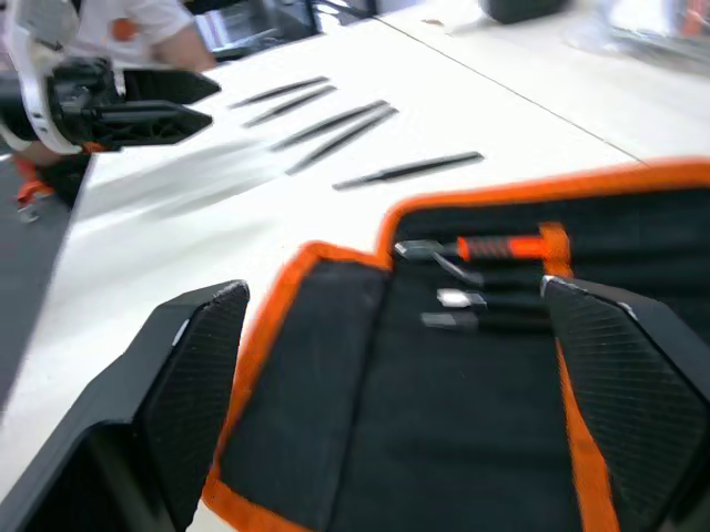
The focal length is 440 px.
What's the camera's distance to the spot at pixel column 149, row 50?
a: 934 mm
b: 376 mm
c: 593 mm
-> a
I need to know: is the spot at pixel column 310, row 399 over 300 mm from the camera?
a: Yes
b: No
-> b
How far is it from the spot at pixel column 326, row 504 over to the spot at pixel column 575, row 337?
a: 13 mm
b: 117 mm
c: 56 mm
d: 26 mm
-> b
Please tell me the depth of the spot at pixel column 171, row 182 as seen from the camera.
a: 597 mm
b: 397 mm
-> b
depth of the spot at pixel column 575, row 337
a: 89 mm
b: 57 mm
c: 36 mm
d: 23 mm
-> a
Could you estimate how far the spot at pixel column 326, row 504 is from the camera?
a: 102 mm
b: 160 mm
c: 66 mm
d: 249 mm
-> b
